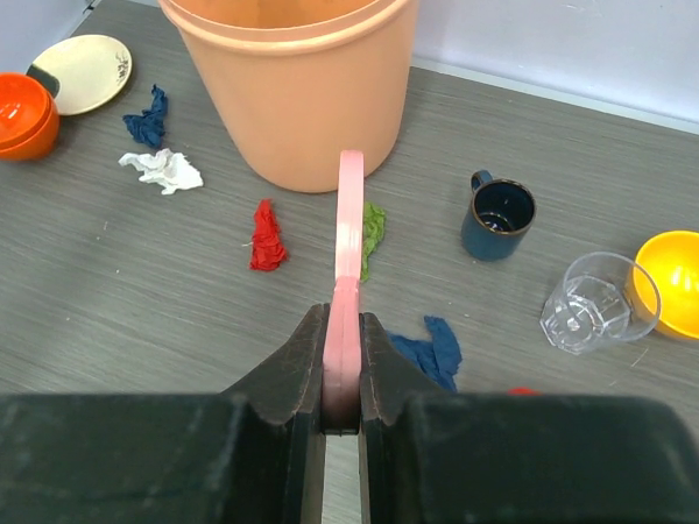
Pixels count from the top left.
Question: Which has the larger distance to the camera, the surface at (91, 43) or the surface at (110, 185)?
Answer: It would be the surface at (91, 43).

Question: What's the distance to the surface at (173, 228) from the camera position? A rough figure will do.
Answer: 546 millimetres or so.

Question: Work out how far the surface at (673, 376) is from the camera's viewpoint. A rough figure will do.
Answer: Around 449 millimetres.

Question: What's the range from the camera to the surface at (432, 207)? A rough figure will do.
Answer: Roughly 541 millimetres from the viewpoint.

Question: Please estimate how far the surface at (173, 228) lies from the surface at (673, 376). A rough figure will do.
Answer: My estimate is 565 millimetres.

